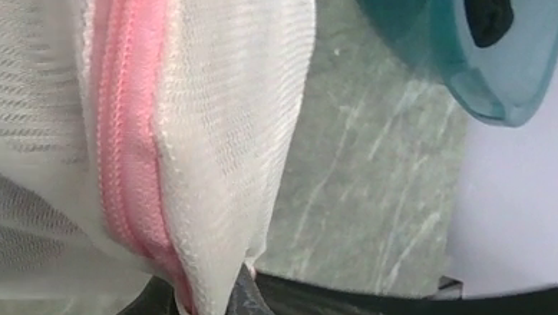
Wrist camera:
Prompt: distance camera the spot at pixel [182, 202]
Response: 9.9 centimeters.

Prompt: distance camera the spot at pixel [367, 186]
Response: 49.2 centimeters.

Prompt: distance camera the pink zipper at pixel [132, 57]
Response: 9.4 centimeters.

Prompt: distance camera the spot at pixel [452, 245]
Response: 69.8 centimeters.

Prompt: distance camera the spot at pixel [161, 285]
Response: 11.1 centimeters.

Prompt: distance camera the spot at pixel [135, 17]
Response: 9.5 centimeters.

